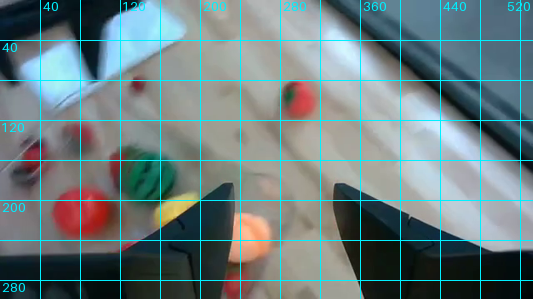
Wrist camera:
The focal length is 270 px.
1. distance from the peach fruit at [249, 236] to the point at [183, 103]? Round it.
Approximately 9 inches
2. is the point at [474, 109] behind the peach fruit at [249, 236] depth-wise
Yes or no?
Yes
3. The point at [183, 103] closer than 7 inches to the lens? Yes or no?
No
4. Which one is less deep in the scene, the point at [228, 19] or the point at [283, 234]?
The point at [283, 234]
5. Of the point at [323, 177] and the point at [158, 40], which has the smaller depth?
The point at [323, 177]
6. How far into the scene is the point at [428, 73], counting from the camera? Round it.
Approximately 16 inches
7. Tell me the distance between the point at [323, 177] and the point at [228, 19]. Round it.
Approximately 13 inches
